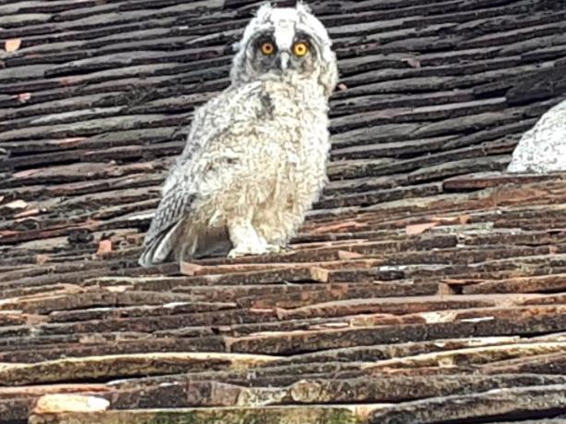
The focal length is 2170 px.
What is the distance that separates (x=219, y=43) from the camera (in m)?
7.79

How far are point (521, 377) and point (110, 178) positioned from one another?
395cm

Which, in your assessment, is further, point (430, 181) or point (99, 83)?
point (99, 83)

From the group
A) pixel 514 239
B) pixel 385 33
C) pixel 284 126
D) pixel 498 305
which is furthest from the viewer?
pixel 385 33

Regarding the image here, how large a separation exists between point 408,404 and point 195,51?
4.71 m

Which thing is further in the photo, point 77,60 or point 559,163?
point 77,60

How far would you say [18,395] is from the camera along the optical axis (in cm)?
370

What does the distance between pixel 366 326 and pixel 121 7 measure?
4.38 meters

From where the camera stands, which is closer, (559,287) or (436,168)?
(559,287)

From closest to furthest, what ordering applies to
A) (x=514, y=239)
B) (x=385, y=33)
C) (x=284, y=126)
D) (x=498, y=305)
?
(x=498, y=305)
(x=514, y=239)
(x=284, y=126)
(x=385, y=33)

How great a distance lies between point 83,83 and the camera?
780 centimetres

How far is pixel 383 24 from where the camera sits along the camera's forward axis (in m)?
7.61

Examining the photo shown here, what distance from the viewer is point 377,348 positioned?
148 inches

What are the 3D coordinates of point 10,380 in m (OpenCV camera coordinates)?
(-0.49, 0.30, 3.92)

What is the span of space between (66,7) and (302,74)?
223 centimetres

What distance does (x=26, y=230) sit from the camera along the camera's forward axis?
6805mm

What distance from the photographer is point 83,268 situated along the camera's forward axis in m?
5.88

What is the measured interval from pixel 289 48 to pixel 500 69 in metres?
1.04

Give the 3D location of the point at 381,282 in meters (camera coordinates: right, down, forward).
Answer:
(0.21, 0.15, 4.60)

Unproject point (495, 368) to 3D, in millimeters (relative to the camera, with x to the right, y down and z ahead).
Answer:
(335, 248, 3444)

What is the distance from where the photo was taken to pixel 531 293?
4250mm

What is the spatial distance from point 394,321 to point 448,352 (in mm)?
397

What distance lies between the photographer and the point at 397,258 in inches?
195
